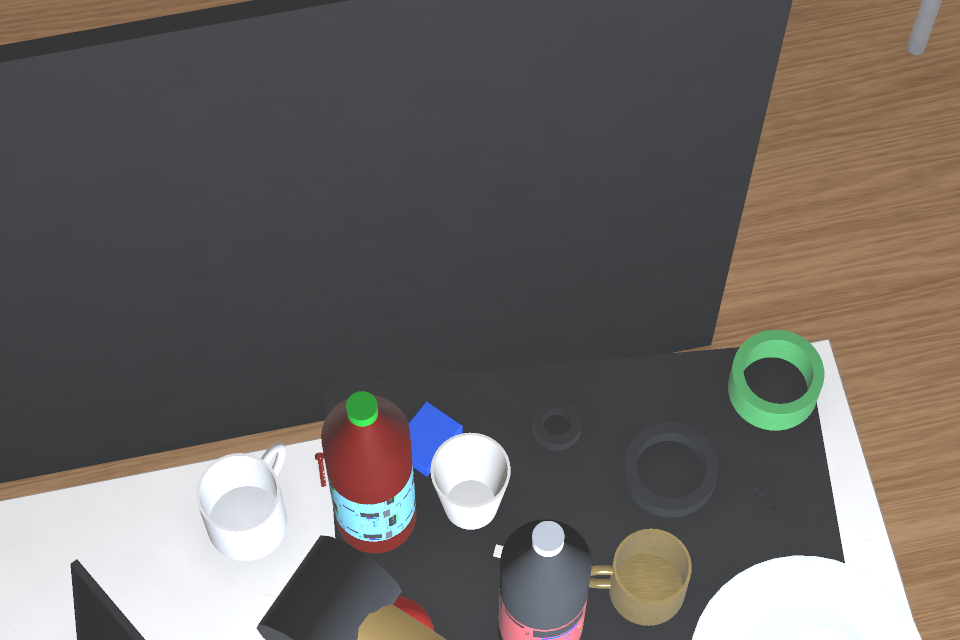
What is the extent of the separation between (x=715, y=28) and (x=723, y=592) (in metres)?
0.612

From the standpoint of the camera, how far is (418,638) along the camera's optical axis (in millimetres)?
1768

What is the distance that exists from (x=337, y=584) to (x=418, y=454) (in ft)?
2.103

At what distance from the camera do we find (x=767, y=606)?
7.651 ft

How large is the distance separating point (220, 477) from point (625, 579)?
445 mm

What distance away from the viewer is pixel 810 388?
2.391m

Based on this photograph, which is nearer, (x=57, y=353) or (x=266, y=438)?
(x=57, y=353)

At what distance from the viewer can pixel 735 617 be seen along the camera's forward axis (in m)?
2.323

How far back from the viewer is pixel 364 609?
175.8 centimetres

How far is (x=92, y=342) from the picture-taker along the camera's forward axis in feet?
9.158

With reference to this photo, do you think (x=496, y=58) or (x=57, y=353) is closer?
(x=496, y=58)

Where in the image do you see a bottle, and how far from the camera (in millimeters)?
(543, 582), 2079 millimeters

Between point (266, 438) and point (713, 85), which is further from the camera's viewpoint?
point (266, 438)

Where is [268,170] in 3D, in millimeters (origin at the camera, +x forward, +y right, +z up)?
(2486, -239, 169)

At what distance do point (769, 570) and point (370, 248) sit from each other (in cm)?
68.0

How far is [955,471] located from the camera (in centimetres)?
315.1

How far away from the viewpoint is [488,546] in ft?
7.765

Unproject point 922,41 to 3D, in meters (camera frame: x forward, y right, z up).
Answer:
(3.400, 0.683, 0.430)
